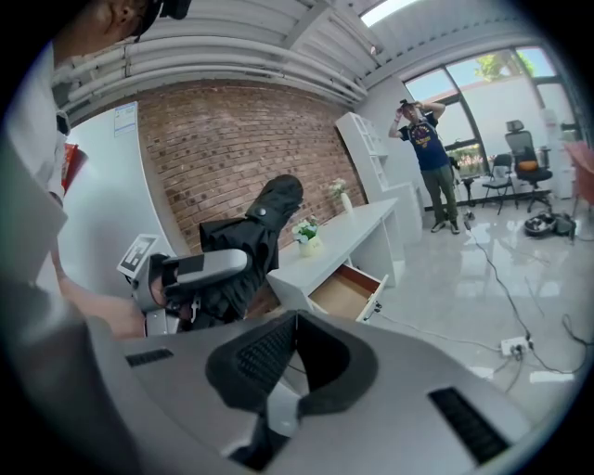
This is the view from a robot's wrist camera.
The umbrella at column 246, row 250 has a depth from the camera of 149 mm.
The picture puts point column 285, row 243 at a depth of 1138 mm.
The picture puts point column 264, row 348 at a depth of 65 mm.
